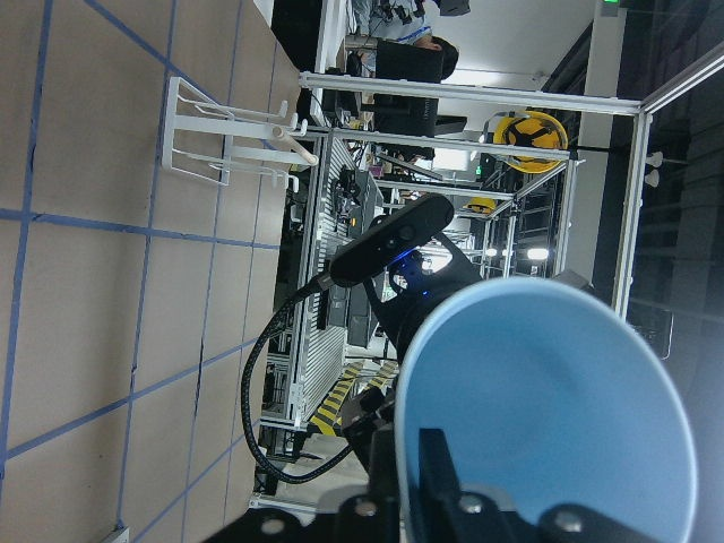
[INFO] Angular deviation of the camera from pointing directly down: 84°
